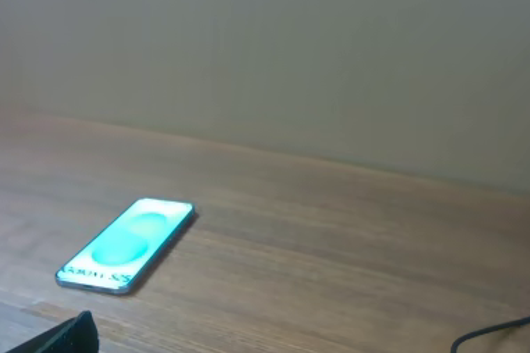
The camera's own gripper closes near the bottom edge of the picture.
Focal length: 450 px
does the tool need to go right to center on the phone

No

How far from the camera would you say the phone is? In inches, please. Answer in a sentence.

The phone sits about 16.2 inches away.

